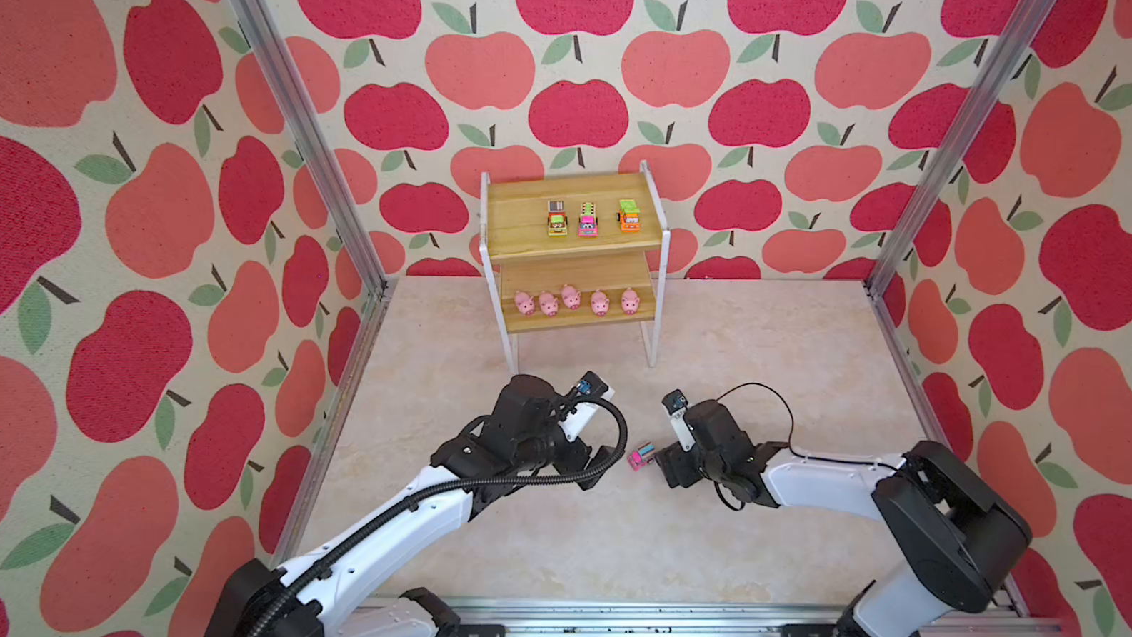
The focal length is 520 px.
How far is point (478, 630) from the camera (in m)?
0.77
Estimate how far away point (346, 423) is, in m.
1.01
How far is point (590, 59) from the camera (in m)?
0.90
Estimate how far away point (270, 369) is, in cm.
87.6
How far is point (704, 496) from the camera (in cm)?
91.0
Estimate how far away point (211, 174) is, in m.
0.74
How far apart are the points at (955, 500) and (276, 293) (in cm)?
101.3
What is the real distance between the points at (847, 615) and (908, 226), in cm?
82.0
